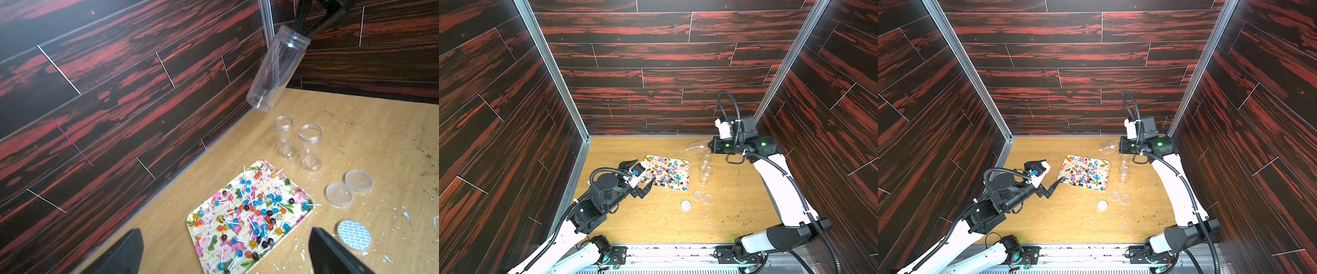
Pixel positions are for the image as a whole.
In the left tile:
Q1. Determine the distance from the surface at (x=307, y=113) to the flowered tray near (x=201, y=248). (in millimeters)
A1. 559 mm

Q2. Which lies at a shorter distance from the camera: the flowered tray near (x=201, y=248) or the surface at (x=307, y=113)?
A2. the flowered tray near (x=201, y=248)

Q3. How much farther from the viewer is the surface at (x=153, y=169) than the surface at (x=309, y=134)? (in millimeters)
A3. 177 mm

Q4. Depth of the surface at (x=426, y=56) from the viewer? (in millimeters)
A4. 476 mm

